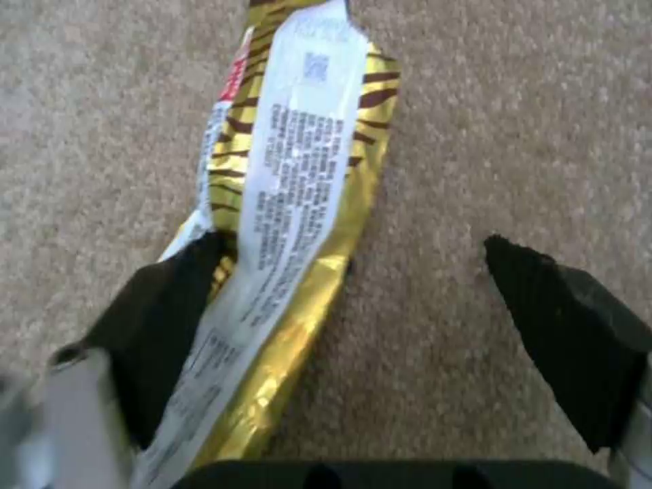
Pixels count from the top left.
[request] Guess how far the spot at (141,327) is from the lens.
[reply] 0.079 metres
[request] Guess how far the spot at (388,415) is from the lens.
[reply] 0.125 metres
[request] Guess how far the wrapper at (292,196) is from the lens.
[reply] 0.118 metres
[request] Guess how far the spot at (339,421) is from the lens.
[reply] 0.127 metres
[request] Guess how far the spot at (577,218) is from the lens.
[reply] 0.128 metres
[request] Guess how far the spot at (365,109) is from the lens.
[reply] 0.117 metres
